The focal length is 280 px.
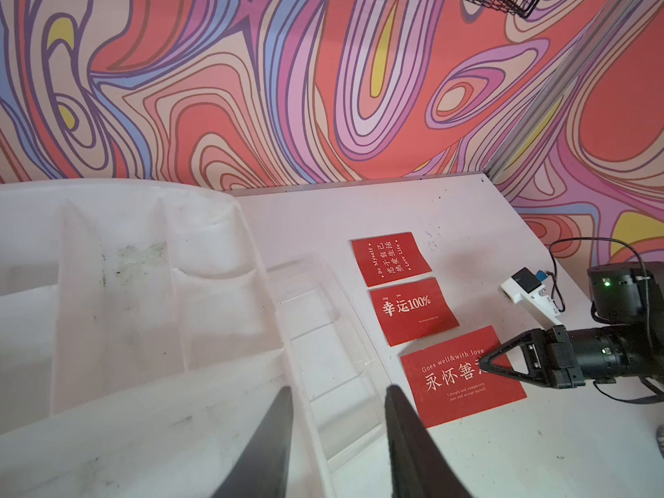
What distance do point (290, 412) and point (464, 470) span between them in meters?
0.414

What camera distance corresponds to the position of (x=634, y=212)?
1.806 ft

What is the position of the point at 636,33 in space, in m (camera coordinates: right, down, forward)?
(0.585, -0.388, 0.511)

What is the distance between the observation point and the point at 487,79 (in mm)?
585

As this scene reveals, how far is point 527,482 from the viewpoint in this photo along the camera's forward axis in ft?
1.246

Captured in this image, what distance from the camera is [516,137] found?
2.422 feet

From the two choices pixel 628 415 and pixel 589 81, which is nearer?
pixel 628 415

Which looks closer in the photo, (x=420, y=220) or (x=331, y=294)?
(x=331, y=294)

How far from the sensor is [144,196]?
0.681 feet

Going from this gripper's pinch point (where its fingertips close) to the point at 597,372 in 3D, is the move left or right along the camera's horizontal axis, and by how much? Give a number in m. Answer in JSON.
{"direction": "right", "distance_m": 0.316}

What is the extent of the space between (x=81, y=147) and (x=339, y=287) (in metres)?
0.452

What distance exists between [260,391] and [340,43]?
479 millimetres

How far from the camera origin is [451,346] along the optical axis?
1.537 ft

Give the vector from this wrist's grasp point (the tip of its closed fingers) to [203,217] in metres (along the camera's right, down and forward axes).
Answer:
(-0.110, -0.074, 0.140)

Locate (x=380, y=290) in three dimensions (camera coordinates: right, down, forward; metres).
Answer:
(0.088, 0.070, 0.499)

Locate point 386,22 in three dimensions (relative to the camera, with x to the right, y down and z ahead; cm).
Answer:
(8.8, -34.3, 44.1)

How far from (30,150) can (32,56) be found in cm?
13.3

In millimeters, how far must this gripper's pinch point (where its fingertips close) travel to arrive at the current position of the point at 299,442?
98

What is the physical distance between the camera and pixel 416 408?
40.3 cm

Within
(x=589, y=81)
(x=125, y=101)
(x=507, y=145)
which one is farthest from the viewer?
(x=507, y=145)

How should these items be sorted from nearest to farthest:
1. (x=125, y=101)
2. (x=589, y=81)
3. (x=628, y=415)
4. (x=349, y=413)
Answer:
(x=349, y=413)
(x=125, y=101)
(x=628, y=415)
(x=589, y=81)

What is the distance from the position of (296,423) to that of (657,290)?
403 millimetres

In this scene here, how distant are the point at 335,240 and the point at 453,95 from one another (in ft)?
1.288

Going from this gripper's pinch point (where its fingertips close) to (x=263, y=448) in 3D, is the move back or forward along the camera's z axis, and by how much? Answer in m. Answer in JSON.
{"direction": "back", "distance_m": 0.028}

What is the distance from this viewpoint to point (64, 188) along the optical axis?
7.19 inches

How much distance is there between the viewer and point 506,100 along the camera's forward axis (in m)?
0.649

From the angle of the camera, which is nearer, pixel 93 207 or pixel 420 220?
pixel 93 207
